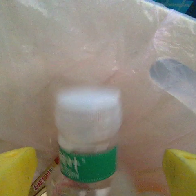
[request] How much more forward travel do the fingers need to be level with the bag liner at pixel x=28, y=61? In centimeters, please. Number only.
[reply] 4.7
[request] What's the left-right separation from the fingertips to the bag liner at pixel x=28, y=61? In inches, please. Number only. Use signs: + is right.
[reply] -2.1
